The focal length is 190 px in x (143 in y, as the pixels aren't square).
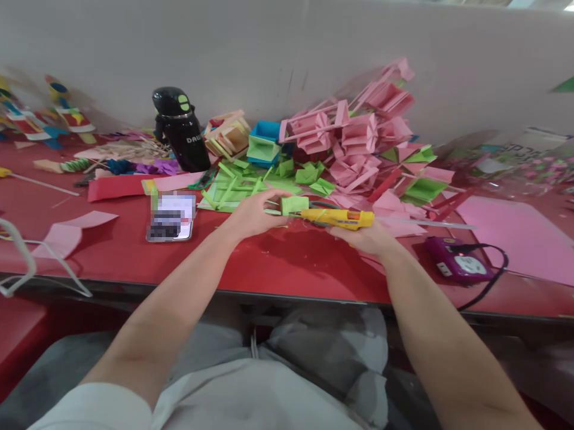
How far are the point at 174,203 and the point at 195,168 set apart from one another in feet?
0.558

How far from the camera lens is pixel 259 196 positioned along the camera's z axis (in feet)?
0.995

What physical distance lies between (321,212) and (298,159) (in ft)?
1.207

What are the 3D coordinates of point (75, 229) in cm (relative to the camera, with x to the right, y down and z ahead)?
(-38.1, 3.5, 28.3)

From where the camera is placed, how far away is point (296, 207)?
1.149 ft

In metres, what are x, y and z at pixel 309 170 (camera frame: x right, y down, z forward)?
(0.053, -0.153, 0.502)

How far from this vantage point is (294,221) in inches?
16.39

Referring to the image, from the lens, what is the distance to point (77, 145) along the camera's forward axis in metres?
0.520

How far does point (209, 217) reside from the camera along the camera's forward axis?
1.255 ft

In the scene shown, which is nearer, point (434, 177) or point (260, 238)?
point (260, 238)

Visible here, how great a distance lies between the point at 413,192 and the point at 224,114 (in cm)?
54.3

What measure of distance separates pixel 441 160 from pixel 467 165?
80mm

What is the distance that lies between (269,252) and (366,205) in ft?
0.973

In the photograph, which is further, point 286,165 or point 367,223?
point 286,165

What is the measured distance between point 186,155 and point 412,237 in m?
0.573

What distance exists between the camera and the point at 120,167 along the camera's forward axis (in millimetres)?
431

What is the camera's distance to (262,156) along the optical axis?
1.617ft

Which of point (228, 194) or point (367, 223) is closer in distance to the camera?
point (367, 223)

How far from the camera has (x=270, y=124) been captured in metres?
0.484

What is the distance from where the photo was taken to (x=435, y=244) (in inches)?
16.03

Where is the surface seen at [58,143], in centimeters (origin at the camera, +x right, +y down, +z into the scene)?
(-75.5, -31.7, 50.5)
